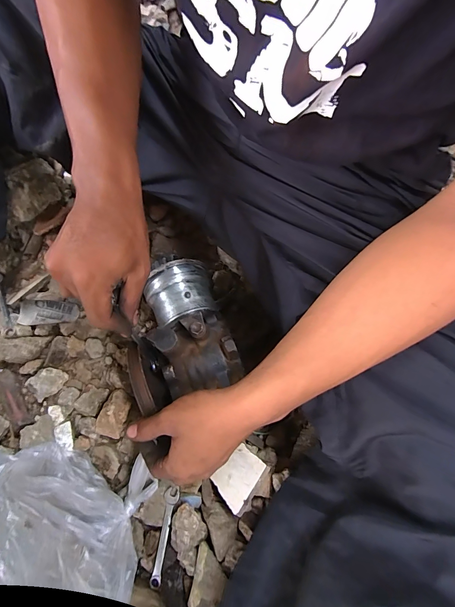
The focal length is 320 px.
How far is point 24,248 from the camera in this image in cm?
56.8

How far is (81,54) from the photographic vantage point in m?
0.263

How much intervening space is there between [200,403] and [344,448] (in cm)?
13.3

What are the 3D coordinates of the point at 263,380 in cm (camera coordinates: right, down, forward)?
(3.0, 6.4, 26.5)

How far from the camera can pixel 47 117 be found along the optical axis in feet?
1.172

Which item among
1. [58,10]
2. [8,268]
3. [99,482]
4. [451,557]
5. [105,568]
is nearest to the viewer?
[451,557]

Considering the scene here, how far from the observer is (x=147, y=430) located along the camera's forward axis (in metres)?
0.306

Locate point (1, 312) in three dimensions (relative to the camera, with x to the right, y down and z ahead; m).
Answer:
(-0.360, 0.015, 0.507)

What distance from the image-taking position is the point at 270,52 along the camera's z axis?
0.706 feet

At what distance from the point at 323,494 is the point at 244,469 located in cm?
9.7

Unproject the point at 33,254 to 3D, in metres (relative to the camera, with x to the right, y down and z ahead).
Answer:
(-0.347, -0.087, 0.567)

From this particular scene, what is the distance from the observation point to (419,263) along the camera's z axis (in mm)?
229

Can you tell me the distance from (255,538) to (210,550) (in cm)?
7.7

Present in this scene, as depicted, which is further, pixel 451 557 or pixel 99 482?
pixel 99 482

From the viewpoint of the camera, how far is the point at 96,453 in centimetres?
42.6

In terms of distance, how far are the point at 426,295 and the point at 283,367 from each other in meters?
0.118

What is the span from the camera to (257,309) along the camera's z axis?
49.5 cm

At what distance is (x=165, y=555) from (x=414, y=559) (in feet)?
0.869

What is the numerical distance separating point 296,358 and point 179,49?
0.345m

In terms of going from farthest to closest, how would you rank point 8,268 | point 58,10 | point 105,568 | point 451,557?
1. point 8,268
2. point 105,568
3. point 58,10
4. point 451,557

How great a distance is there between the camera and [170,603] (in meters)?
0.355

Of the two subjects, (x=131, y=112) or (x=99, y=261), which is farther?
(x=131, y=112)

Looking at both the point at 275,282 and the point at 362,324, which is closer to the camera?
the point at 362,324
